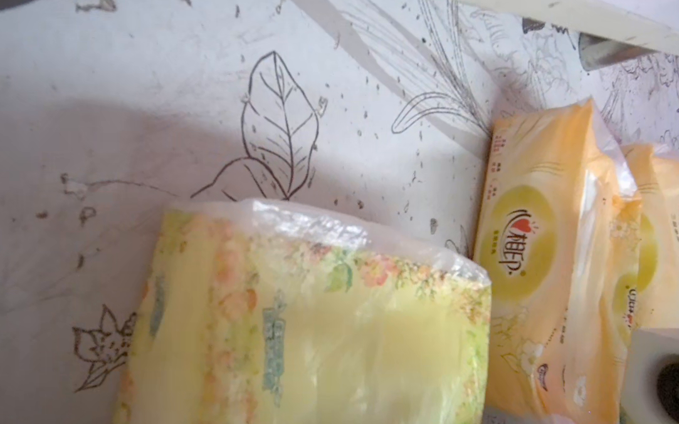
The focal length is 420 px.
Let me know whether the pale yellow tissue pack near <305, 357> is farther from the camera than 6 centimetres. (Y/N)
Y
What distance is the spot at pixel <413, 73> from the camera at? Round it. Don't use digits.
seventeen centimetres
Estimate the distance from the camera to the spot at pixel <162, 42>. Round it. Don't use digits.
eleven centimetres
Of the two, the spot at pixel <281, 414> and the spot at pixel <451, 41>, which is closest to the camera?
the spot at pixel <281, 414>
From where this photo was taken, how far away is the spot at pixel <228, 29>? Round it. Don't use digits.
twelve centimetres
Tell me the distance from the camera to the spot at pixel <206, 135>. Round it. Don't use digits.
twelve centimetres
